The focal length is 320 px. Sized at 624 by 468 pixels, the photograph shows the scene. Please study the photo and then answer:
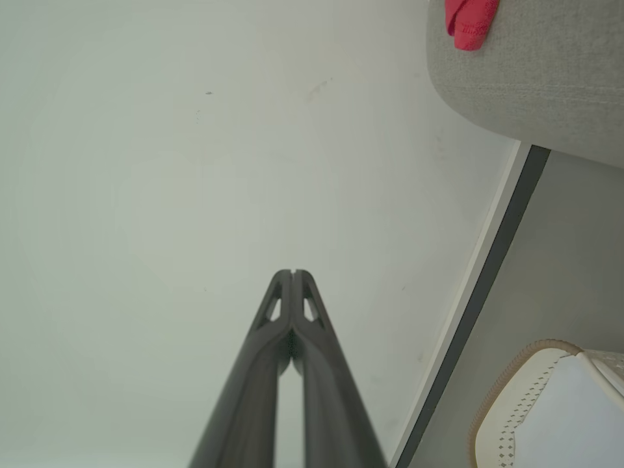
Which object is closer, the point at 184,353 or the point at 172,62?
the point at 172,62

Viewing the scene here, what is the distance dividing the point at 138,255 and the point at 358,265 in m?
0.429

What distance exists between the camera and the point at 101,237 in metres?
0.561

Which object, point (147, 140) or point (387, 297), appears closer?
point (147, 140)

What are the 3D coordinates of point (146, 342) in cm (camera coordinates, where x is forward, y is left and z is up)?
(65.9, 36.7, -23.8)

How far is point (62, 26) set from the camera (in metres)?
0.438

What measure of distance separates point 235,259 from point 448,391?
662 mm

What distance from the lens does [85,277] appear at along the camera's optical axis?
23.07 inches

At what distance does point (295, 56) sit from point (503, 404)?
608 mm

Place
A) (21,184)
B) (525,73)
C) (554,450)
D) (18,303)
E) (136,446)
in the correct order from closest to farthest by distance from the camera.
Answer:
(525,73) → (554,450) → (21,184) → (18,303) → (136,446)

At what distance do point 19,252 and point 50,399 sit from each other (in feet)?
1.329

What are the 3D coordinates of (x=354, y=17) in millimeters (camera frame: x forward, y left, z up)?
(484, -61, 318)

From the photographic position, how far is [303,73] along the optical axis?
0.504 m

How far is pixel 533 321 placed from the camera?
1.952 feet

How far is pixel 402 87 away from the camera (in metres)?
0.527

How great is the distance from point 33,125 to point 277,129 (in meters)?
0.389

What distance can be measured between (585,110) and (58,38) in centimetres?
62.4

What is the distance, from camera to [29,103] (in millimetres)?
466

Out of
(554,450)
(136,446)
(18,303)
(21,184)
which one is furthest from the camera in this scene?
(136,446)

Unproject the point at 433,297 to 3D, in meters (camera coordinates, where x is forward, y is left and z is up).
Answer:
(0.689, -0.264, -0.138)

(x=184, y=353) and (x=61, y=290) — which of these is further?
(x=184, y=353)

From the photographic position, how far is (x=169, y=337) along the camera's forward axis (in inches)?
26.00

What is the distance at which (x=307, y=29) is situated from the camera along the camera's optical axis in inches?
19.00
